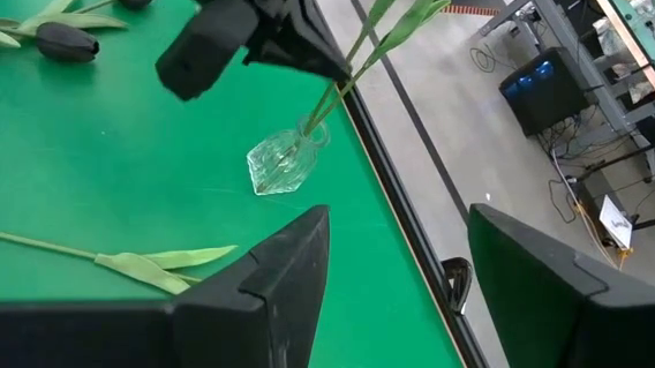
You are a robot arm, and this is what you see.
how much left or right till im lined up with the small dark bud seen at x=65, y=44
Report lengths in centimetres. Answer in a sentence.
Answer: Relative to the jaws, the side-to-side position of the small dark bud seen at x=65, y=44 is 29.8cm left.
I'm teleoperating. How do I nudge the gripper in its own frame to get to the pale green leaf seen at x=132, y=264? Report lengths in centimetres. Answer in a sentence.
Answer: Measured from the fingertips in the gripper frame, the pale green leaf seen at x=132, y=264 lies 22.2cm left, 15.0cm down and 18.1cm forward.
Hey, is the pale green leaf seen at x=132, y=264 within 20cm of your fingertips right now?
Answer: No
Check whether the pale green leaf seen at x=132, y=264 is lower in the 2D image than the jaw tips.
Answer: Yes.
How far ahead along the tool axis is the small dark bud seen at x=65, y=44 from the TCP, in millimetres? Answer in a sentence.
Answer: Ignoring sideways offset, the small dark bud seen at x=65, y=44 is ahead of the fingertips along the tool axis by 268mm.
